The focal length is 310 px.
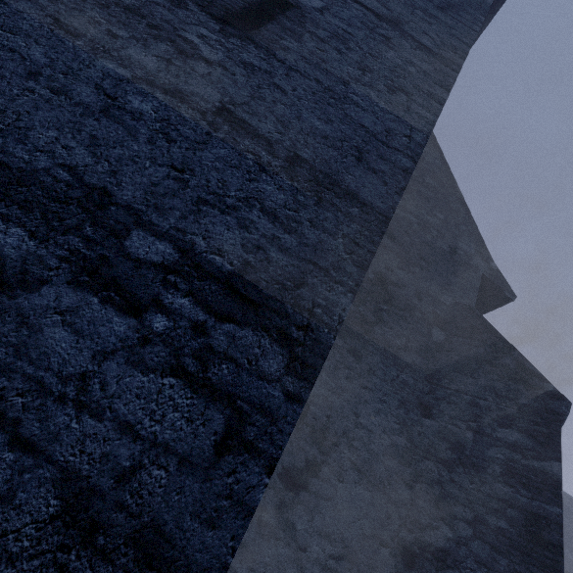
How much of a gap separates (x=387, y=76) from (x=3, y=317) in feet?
9.89

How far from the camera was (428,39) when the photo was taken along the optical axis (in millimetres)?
3187

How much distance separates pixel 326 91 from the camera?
228 centimetres

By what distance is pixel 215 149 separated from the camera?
5.73 feet

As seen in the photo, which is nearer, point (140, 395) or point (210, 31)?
point (140, 395)

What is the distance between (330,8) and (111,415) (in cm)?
364

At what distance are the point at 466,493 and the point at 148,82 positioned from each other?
457 cm

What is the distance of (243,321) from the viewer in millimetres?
1346

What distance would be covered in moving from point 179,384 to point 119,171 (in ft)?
3.45

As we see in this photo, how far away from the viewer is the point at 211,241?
4.85 feet

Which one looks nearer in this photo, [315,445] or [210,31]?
[210,31]

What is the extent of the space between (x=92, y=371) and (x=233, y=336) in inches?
20.1

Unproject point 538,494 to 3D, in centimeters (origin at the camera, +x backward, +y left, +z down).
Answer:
(-307, -253, 208)

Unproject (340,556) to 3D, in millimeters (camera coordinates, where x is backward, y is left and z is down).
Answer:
(-3082, -541, 2696)

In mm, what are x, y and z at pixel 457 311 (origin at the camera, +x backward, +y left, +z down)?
(-4752, -2634, 394)

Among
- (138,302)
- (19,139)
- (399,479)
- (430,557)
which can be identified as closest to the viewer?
(138,302)

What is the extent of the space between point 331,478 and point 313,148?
130 inches

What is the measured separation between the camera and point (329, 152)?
6.54 feet

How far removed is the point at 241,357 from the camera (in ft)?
4.19

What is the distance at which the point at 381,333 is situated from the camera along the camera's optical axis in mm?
4359

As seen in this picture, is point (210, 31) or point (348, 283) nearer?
point (348, 283)

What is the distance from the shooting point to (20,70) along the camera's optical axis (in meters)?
1.63

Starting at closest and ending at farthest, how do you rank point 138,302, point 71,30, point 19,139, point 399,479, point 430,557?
point 138,302 < point 19,139 < point 71,30 < point 430,557 < point 399,479
